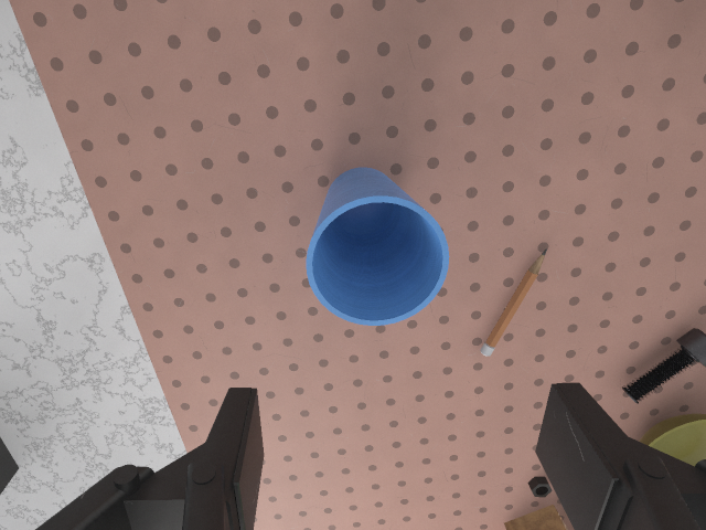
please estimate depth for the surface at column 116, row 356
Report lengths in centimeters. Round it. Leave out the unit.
138
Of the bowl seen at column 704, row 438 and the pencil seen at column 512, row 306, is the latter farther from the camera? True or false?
false
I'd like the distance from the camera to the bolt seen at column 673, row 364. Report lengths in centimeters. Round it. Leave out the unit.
36
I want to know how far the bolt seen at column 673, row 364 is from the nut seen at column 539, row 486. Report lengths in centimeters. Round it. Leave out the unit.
15
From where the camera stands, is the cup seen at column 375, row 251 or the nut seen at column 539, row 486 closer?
cup
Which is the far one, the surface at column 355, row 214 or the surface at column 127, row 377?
surface at column 127, row 377
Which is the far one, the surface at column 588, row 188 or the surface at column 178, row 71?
surface at column 588, row 188
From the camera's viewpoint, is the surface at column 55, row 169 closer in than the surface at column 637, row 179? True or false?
false
